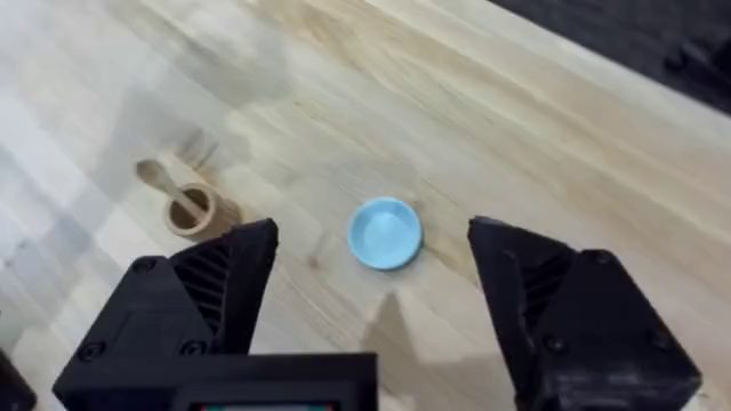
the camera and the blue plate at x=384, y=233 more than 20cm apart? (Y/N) Y
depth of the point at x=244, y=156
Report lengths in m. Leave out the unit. 0.515
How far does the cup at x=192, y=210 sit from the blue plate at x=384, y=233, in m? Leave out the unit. 0.210
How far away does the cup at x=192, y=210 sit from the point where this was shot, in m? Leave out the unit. 0.454
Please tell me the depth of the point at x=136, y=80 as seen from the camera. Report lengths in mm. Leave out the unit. 579
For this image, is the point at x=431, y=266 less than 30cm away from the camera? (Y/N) N
